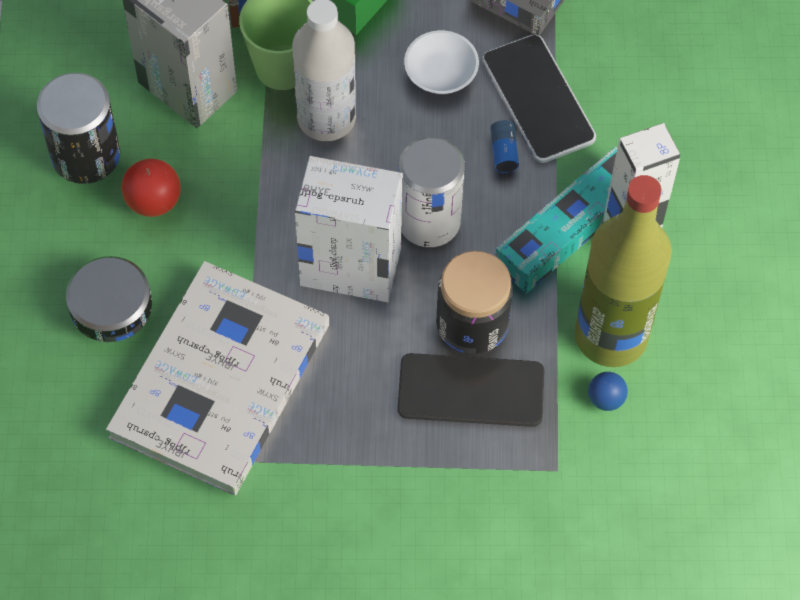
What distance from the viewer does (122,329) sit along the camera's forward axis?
213.3 centimetres

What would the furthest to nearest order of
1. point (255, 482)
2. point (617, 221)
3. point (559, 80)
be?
1. point (559, 80)
2. point (255, 482)
3. point (617, 221)

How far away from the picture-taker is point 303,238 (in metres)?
2.090

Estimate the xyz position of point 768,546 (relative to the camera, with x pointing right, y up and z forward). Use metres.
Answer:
(0.360, -0.241, 2.065)

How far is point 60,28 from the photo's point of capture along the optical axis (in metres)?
2.325

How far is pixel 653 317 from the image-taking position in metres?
2.087

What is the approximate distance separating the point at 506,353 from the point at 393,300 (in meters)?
0.130

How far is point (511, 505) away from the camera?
2.081 meters

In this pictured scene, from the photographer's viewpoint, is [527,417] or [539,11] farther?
[539,11]

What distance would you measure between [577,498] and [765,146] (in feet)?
1.505

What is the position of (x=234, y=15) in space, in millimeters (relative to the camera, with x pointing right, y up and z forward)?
(-181, 311, 2307)

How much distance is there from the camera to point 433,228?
2166 millimetres

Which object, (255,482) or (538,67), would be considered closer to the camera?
(255,482)

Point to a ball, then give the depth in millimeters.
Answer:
[607,391], 2095 millimeters

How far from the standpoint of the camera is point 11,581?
6.698 ft

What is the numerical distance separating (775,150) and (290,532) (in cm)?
67.1

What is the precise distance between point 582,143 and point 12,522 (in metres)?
0.717

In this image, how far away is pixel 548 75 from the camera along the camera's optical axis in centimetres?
229.4
